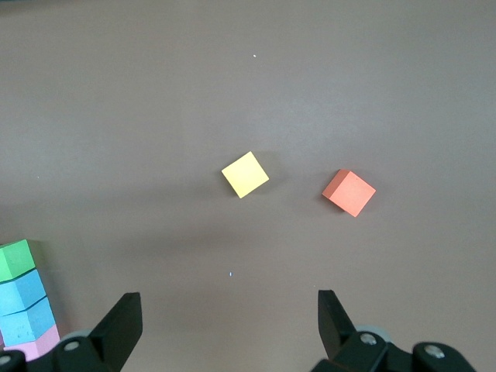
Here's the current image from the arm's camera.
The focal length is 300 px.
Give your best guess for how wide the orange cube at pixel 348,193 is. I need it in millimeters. 77 mm
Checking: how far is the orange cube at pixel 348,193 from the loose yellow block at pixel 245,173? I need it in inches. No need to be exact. 7 in
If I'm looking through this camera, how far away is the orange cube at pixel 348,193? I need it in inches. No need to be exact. 21 in
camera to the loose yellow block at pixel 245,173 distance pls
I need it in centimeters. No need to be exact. 53 cm
